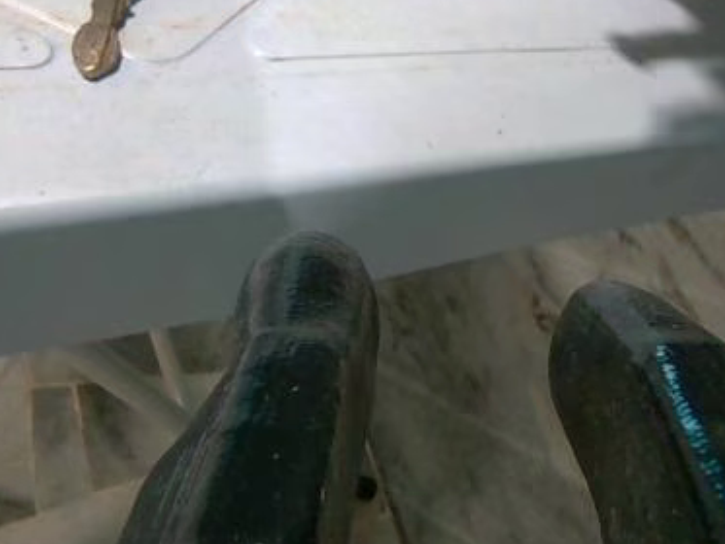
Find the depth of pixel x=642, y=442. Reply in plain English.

I'd estimate 72mm.

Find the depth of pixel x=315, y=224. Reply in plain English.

I'd estimate 168mm.

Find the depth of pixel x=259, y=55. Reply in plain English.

I'd estimate 179mm.

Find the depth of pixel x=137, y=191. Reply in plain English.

I'd estimate 146mm.

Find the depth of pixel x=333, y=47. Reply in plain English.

I'd estimate 189mm.

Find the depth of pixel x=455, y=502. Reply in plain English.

I'd estimate 930mm.

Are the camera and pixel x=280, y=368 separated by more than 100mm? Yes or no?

no

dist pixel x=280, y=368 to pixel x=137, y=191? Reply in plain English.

My estimate is 89mm.

